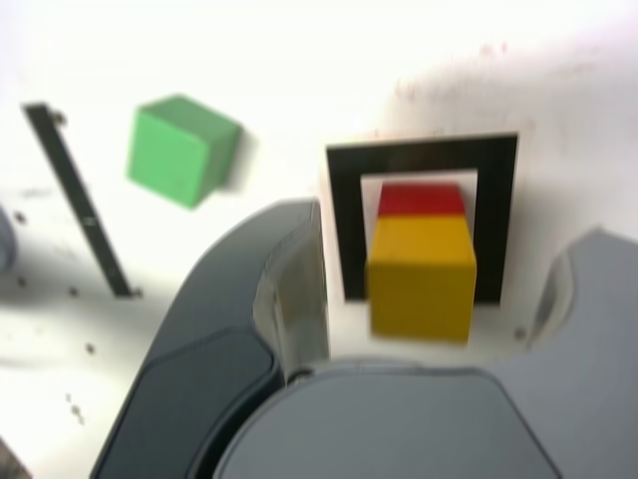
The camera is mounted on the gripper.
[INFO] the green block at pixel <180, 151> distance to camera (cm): 19.0
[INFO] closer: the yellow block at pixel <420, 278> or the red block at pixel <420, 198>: yellow block
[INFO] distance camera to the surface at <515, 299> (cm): 23.5
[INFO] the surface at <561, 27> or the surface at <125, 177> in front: surface at <561, 27>
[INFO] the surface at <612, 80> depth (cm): 17.1
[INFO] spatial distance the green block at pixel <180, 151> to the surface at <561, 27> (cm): 18.0
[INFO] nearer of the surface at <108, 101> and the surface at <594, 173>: surface at <594, 173>
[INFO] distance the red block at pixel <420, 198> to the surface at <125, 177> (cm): 18.7
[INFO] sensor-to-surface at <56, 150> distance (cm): 25.4
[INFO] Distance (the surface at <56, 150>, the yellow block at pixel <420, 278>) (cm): 24.6
